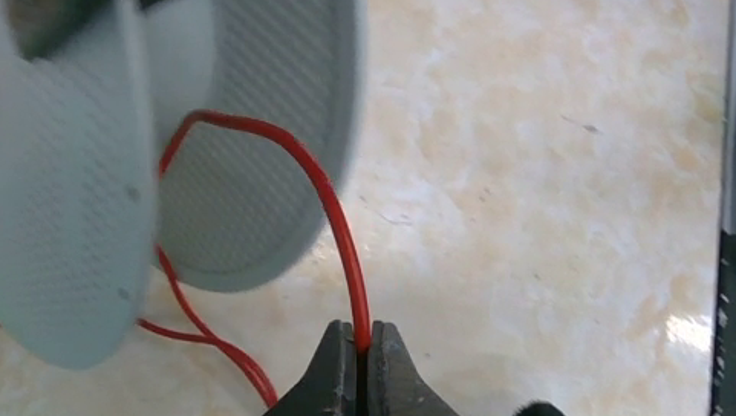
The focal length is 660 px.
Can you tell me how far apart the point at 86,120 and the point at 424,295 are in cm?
21.4

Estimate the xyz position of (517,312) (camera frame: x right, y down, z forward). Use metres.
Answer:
(0.075, 0.053, 0.328)

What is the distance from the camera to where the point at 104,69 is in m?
0.12

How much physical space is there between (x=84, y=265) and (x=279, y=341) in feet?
0.53

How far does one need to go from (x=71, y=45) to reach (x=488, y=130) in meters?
0.26

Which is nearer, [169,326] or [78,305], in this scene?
[78,305]

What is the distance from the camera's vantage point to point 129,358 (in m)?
0.28

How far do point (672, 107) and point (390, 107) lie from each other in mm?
170

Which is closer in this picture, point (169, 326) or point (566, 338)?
point (169, 326)

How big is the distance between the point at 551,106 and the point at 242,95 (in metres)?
0.22

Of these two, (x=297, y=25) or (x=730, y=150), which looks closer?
(x=297, y=25)

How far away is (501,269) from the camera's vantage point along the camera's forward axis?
333 millimetres

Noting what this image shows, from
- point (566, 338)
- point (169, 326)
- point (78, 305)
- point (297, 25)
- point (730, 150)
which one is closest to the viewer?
point (78, 305)

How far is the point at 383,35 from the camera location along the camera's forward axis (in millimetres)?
356

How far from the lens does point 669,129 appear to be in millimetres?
383

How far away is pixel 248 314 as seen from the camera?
0.977 ft

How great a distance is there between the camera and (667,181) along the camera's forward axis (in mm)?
372

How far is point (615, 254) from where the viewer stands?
351mm

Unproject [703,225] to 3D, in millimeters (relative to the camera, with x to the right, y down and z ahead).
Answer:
(188, 10, 369)

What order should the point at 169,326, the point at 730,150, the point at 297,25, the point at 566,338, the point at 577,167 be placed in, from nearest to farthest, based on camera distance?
1. the point at 297,25
2. the point at 169,326
3. the point at 566,338
4. the point at 577,167
5. the point at 730,150

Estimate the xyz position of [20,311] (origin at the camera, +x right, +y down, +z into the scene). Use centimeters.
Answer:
(-9.4, 2.8, 17.6)

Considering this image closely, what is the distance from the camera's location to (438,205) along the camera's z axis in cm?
33.5

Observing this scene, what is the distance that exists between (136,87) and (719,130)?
0.37 meters
